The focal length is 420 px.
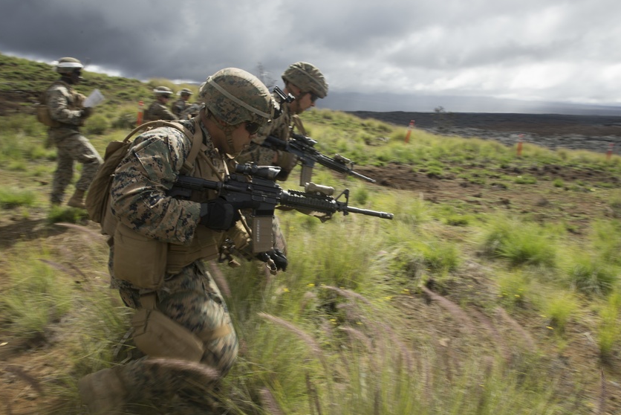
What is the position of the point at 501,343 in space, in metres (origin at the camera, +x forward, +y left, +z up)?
(2.21, -1.02, -0.73)

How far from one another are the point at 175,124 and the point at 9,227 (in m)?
4.10

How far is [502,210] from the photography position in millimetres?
8247

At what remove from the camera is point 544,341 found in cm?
363

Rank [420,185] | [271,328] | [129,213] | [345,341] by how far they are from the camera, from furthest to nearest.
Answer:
[420,185]
[345,341]
[271,328]
[129,213]

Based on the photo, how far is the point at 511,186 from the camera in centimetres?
1093

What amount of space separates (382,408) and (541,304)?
3.02 metres

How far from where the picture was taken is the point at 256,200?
2.68 metres

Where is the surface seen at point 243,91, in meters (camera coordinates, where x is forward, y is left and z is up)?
(2.52, 0.40, 0.70)

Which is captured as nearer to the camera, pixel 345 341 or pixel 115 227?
pixel 115 227

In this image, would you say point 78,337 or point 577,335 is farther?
point 577,335

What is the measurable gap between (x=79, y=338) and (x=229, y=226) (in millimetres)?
1451

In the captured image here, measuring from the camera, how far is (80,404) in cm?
242

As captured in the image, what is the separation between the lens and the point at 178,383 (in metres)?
2.30

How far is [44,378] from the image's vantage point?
272 cm

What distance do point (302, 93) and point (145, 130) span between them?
2050mm

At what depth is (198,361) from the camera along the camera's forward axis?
2.24 metres

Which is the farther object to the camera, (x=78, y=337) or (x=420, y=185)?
(x=420, y=185)

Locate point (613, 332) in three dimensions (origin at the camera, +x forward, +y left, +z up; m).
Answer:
(3.59, -2.64, -1.09)

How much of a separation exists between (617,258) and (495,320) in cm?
285

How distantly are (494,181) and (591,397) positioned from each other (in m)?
9.20

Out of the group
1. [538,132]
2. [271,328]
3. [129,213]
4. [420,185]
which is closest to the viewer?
[129,213]

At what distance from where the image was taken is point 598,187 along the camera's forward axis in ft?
37.4
